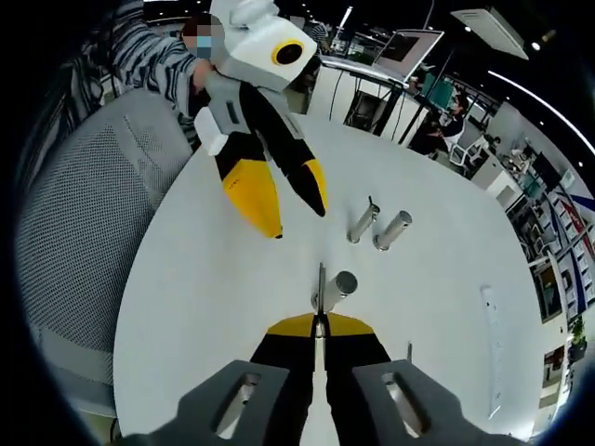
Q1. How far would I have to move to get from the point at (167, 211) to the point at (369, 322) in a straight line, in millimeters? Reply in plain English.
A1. The segment joining the point at (167, 211) and the point at (369, 322) has a length of 284 mm.

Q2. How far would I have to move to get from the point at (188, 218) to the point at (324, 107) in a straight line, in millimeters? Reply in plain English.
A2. The segment joining the point at (188, 218) and the point at (324, 107) has a length of 2010 mm.

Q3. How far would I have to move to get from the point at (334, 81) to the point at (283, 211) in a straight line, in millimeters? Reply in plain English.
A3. The segment joining the point at (334, 81) and the point at (283, 211) has a length of 1915 mm.

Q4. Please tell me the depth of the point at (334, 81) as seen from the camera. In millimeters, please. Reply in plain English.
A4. Relative to the camera, the point at (334, 81) sits at a depth of 1525 mm.

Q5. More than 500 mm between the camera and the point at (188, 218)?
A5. No.

